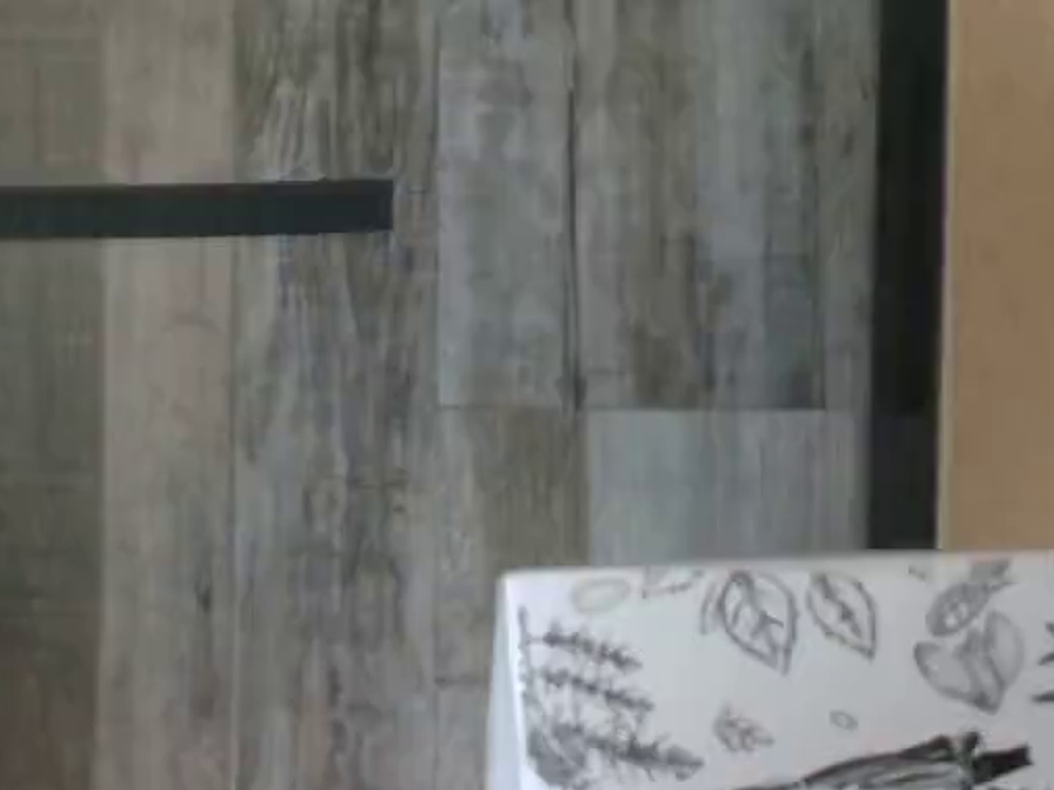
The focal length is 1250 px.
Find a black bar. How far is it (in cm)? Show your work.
Position in the image: (88, 208)
Opposite edges: (93, 186), (95, 237)
Size in the image = sqrt((95 - 93)^2 + (237 - 186)^2) = 51 px
Actual size: about 1.8 cm
Distance from the camera = focal length * actual size / size in the image = 1250 * 1.8 / 51 = 44.1 cm
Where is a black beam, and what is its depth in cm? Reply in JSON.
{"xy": [911, 273], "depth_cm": 43.4}
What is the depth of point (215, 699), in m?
0.441
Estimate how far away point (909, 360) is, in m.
0.432
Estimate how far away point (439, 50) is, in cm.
44.1
